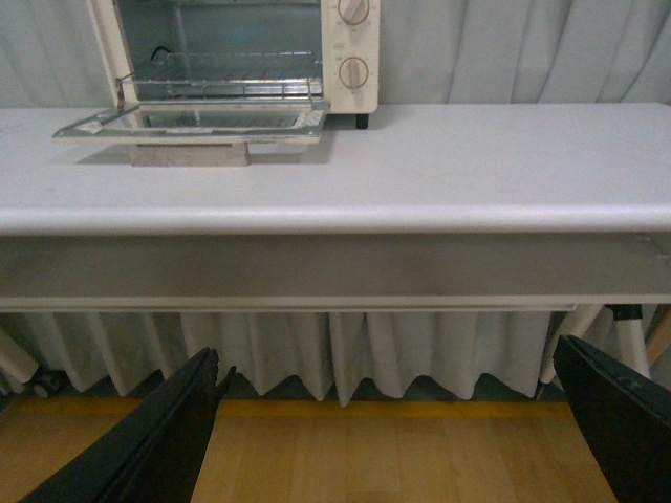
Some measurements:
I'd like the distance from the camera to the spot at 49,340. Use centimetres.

About 101.3 cm.

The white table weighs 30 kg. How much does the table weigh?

30 kg.

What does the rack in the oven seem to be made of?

Metal wire.

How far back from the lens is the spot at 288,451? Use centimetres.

About 91.8 cm.

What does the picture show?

A toaster oven with its door open sits on a white table in front of a pale curtain, with dark gripper fingers in the foreground.

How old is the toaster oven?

Can't tell from the photo.

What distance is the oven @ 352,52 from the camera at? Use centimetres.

About 54.0 cm.

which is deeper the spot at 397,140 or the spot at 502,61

The spot at 502,61.

